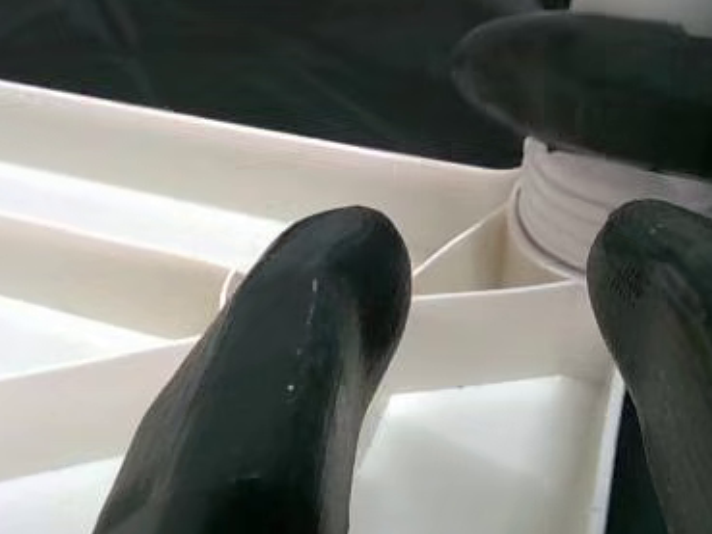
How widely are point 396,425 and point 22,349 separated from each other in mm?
90

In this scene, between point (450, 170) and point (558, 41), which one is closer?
point (558, 41)

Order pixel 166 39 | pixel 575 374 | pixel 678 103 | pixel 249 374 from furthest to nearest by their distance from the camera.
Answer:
pixel 166 39 > pixel 575 374 > pixel 678 103 > pixel 249 374

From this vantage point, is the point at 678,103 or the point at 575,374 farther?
the point at 575,374

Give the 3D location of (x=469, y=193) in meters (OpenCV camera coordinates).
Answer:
(0.030, -0.019, 0.202)

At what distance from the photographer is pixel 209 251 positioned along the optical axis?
0.220 metres

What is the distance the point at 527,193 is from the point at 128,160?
116 mm

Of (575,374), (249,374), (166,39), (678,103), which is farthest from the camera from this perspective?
(166,39)

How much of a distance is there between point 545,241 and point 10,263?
0.433 feet

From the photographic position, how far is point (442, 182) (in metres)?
0.203

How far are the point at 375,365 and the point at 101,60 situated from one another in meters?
0.252

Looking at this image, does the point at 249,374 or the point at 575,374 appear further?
the point at 575,374

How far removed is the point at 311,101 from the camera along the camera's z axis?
0.276 m

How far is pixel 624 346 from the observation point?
0.288 ft

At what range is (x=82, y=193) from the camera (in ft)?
0.766

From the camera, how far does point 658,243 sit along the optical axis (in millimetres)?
79

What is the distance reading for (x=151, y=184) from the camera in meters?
0.229

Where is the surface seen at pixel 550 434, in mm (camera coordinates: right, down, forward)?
(43, 36, 173)

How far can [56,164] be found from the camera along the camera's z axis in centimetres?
23.8

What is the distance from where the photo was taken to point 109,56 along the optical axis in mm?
308

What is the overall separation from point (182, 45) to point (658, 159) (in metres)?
0.227

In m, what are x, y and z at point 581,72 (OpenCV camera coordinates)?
(0.039, -0.034, 0.132)

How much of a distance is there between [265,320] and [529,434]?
0.387ft
